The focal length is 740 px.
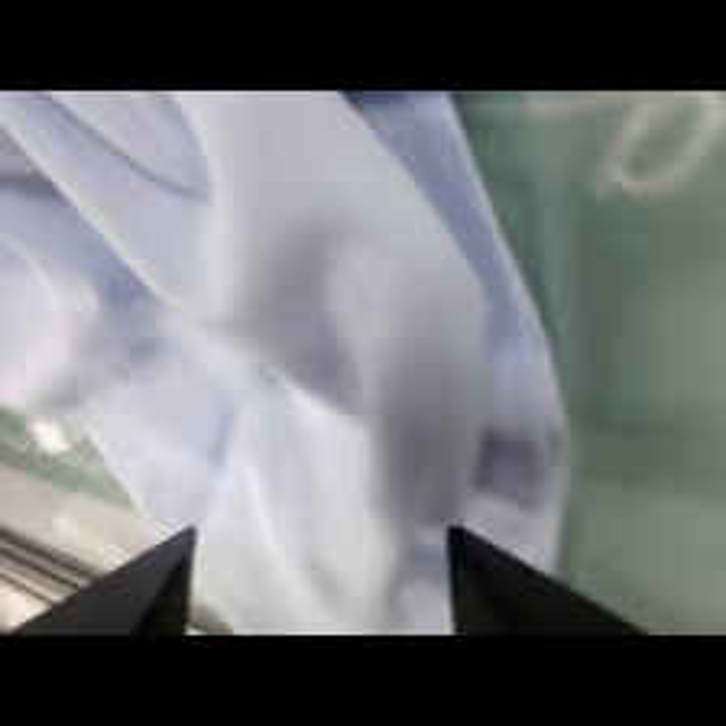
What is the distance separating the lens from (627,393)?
0.502ft

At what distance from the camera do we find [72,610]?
14.0 cm

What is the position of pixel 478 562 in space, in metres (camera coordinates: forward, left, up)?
(0.171, -0.037, -0.037)

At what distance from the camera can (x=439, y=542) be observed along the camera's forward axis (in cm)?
22.0

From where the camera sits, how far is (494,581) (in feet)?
0.526

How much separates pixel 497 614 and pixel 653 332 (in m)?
0.066

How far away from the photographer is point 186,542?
18.3 cm

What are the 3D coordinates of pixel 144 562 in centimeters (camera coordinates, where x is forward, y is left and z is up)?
(16.7, 3.9, -3.6)

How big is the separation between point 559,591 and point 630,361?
49 mm

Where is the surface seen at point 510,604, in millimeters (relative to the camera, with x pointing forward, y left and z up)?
(150, -40, -41)

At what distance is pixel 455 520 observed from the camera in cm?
21.0

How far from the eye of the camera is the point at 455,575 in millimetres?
186

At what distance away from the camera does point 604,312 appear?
0.477ft

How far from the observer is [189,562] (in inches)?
7.25
